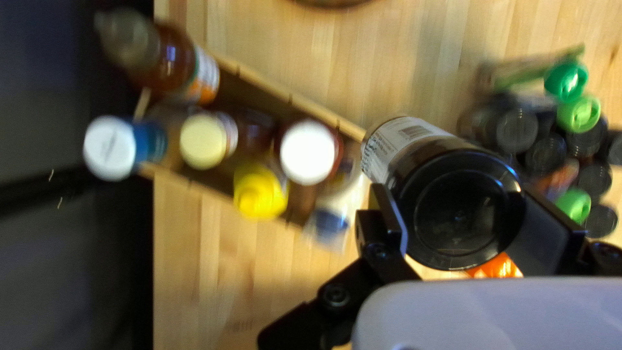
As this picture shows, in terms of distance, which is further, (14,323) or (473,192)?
(14,323)

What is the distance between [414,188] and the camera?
0.455ft

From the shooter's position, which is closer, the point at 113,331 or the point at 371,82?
the point at 371,82

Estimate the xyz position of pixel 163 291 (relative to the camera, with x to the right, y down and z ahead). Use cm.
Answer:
(-23.0, 17.2, 53.8)

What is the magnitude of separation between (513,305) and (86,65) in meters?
0.670

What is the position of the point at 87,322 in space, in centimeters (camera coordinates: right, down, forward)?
(-39.8, 25.1, 61.2)

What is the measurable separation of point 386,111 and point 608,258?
0.376 m

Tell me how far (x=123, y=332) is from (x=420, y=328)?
82.3 cm

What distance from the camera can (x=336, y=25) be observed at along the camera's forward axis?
44.4 cm

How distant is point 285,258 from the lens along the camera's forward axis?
0.516m

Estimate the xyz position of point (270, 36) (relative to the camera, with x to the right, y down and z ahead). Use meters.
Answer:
(-0.051, -0.193, 0.451)

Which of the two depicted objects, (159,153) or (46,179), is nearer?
(159,153)

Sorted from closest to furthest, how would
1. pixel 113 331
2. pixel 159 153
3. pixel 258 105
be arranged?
1. pixel 159 153
2. pixel 258 105
3. pixel 113 331

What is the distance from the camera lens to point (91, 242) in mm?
609

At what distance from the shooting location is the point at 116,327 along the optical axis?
697 mm

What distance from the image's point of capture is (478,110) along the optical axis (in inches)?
16.71

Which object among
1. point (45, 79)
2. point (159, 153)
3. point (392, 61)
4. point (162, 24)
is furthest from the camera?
point (45, 79)

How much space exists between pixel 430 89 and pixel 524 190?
13.64 inches

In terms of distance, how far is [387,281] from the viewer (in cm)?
10.0

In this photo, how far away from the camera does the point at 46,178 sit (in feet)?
1.678

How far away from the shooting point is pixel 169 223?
51.4 centimetres

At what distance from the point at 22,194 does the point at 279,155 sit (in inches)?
15.30

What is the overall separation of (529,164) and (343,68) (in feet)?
0.816
